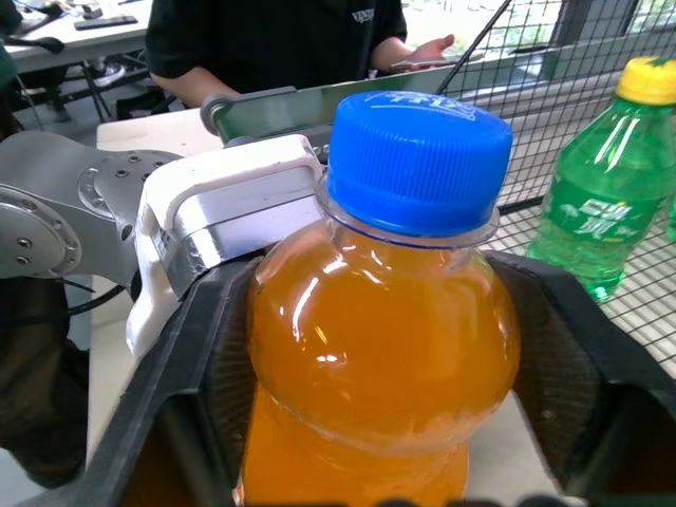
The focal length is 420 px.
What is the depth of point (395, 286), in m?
0.073
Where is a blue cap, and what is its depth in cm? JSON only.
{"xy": [418, 161], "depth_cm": 5.8}
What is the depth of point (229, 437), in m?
0.068
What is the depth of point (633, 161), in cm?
21.0
